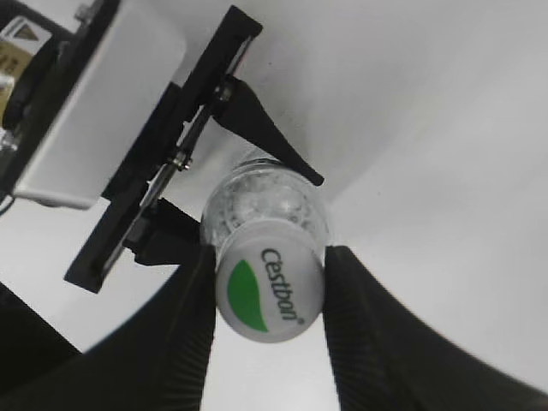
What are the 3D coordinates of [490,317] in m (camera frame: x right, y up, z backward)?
(0.154, -0.092, -0.304)

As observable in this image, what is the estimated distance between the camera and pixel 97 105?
0.391 ft

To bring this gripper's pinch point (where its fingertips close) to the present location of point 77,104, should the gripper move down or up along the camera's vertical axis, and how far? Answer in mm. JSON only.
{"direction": "up", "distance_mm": 49}

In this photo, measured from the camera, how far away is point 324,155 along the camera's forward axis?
0.285 meters

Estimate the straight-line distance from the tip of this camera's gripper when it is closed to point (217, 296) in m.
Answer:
0.018

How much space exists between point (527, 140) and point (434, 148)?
0.200ft

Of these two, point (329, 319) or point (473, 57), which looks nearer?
point (329, 319)

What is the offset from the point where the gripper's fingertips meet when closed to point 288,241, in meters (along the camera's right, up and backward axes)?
(0.005, 0.012, 0.012)

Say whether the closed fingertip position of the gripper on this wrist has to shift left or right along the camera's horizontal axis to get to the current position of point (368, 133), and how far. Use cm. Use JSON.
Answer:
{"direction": "right", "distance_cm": 6.3}

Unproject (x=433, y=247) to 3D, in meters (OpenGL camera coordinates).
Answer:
(0.110, -0.041, -0.295)

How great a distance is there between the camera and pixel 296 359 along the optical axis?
31.6 cm

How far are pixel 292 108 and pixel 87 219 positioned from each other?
16.1 centimetres

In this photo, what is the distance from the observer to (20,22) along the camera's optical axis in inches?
6.39

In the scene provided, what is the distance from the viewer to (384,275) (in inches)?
11.82

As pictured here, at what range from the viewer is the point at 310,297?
110 millimetres

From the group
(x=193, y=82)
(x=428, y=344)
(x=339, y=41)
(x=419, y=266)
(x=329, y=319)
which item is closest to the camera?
(x=428, y=344)

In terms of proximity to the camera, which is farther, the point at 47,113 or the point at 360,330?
the point at 47,113

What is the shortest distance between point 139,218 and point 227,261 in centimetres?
11.4

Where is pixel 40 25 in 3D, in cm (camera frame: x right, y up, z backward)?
(-9.1, 6.4, -16.5)

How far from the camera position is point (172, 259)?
0.688 feet

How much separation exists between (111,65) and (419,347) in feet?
0.339

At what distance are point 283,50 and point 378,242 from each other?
0.479ft

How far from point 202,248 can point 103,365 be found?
1.99 inches

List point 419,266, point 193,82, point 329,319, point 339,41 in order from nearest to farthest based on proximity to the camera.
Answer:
point 329,319, point 193,82, point 339,41, point 419,266

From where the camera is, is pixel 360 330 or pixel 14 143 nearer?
pixel 360 330

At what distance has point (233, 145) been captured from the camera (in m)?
0.279

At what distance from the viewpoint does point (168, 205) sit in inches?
9.28
